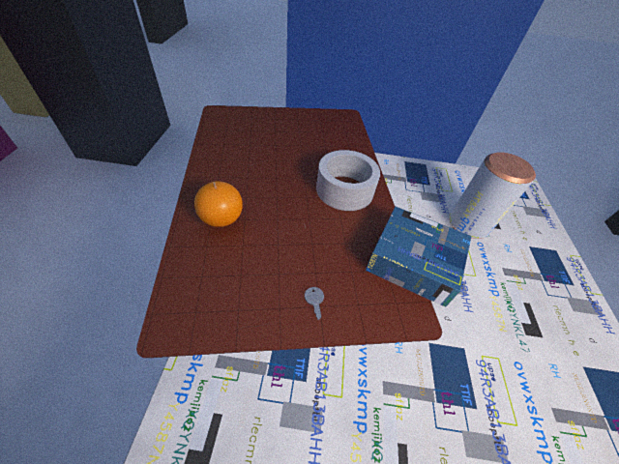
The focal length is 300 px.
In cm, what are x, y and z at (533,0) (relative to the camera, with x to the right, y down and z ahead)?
(50.2, -51.9, 67.3)

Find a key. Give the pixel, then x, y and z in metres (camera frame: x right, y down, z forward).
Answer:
(314, 300), at (0.007, 0.087, 0.383)

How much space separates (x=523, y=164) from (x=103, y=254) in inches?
56.47

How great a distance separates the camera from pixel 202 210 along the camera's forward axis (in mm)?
413

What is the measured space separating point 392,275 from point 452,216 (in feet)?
0.561

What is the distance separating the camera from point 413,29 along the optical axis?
2.434ft

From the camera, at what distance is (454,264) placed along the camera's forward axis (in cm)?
38.7

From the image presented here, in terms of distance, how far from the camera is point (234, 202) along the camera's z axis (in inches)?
16.63

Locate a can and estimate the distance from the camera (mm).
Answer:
(491, 193), 411 mm

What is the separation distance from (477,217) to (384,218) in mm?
134

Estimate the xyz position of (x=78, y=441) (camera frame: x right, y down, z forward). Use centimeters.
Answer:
(-65.1, 59.1, 84.7)

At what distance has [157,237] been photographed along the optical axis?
1328 millimetres

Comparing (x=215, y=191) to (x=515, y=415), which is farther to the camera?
(x=215, y=191)

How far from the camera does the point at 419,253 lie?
0.394m

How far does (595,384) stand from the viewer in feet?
1.133

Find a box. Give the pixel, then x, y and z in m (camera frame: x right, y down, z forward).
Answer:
[421, 256], at (0.145, 0.032, 0.391)

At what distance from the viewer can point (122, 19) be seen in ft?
4.461

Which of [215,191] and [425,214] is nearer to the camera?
[215,191]

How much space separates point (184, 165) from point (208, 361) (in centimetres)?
153.6

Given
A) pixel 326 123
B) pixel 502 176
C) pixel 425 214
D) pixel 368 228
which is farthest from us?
pixel 326 123
